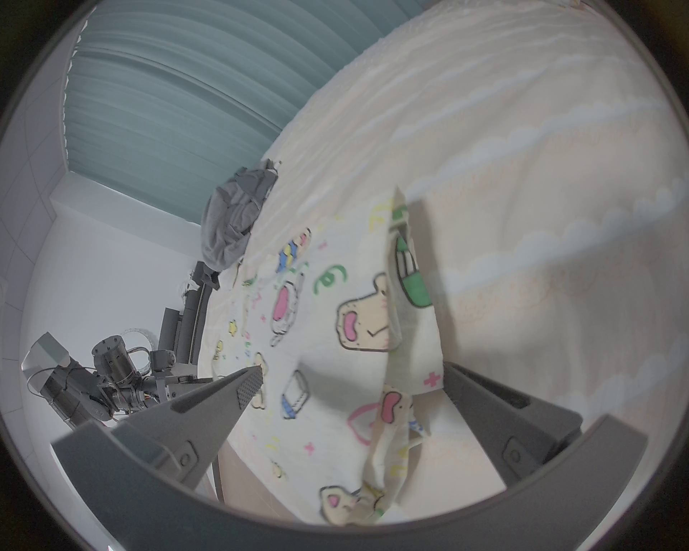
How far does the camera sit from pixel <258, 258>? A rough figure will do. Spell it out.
thirty-five centimetres
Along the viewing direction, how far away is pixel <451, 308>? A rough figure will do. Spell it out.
nine centimetres
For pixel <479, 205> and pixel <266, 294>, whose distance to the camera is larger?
pixel <266, 294>
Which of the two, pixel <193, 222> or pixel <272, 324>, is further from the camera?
pixel <193, 222>
